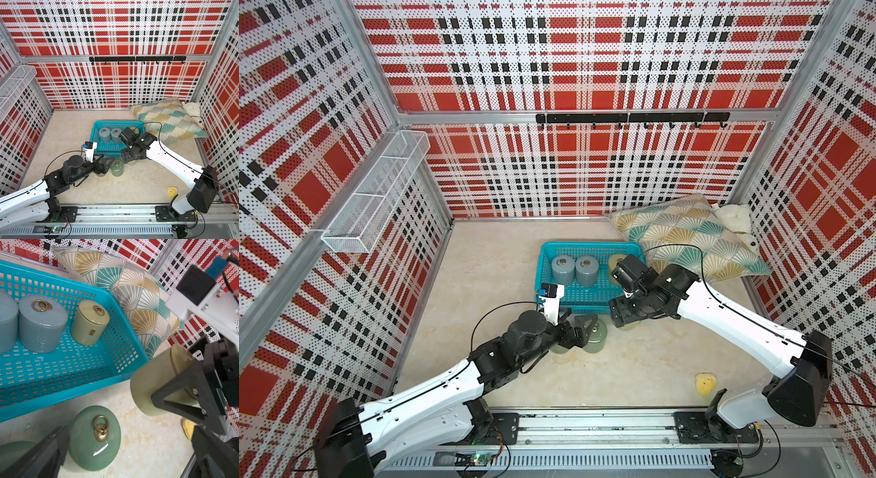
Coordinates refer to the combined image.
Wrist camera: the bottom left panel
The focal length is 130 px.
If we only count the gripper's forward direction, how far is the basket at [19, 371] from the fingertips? 15.5 cm along the approach axis.
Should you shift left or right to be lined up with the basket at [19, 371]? Pretty sure it's left.
